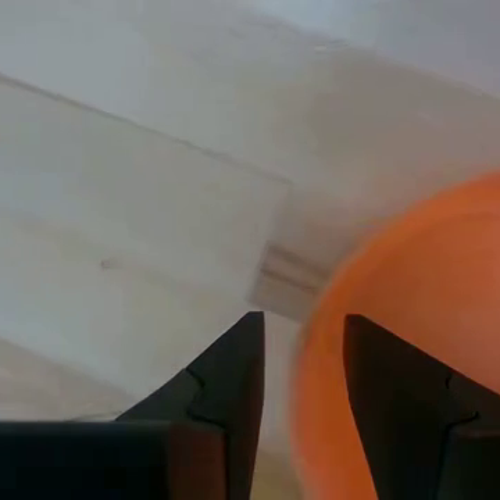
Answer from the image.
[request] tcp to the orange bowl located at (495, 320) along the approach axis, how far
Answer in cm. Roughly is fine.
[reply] 3 cm
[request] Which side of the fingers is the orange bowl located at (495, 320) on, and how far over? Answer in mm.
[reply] right 64 mm
